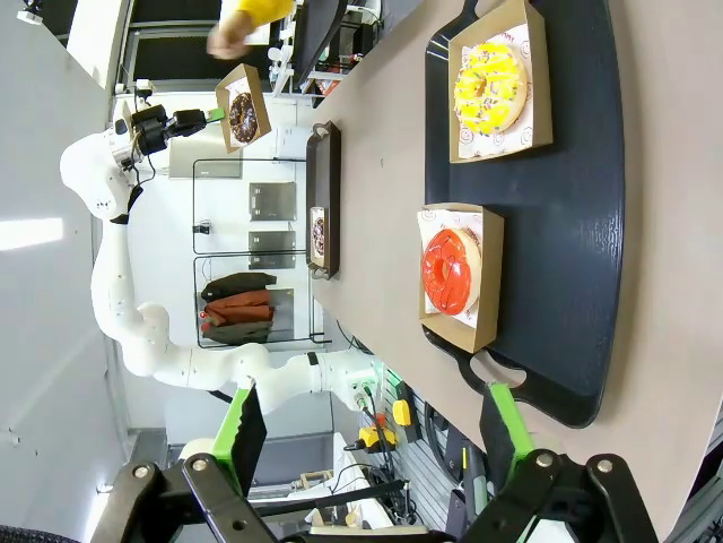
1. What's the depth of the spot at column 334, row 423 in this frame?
460.7 cm
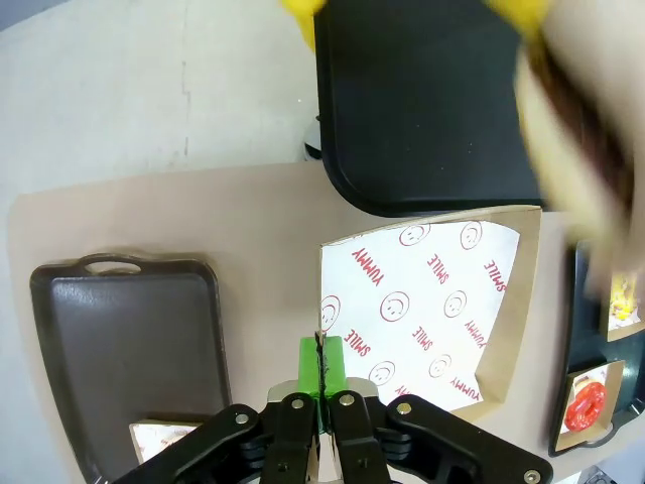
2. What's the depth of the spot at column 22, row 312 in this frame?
41.6 cm
